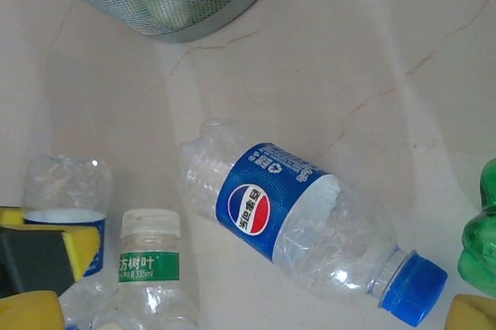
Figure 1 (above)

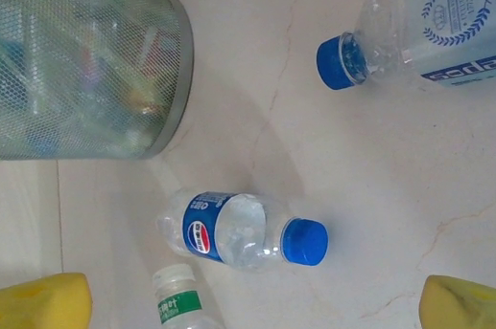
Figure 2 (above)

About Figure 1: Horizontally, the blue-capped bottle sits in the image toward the right.
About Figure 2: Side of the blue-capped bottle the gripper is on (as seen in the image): left
